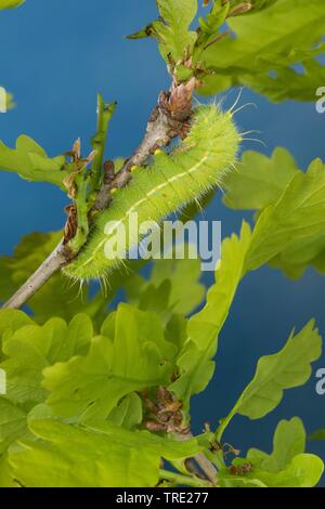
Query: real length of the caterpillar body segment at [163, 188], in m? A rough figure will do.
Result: 0.06
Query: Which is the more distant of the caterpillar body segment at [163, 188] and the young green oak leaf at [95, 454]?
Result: caterpillar body segment
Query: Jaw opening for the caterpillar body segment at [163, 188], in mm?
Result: 13
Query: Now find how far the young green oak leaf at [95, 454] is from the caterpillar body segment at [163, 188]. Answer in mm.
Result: 81
